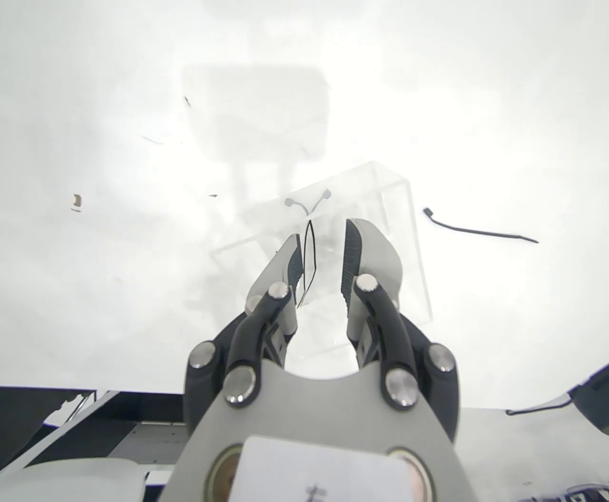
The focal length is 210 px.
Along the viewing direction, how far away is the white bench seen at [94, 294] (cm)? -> It's roughly 15.5 cm from the lens.
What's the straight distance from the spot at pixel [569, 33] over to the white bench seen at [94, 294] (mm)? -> Roughly 323 mm in a straight line.
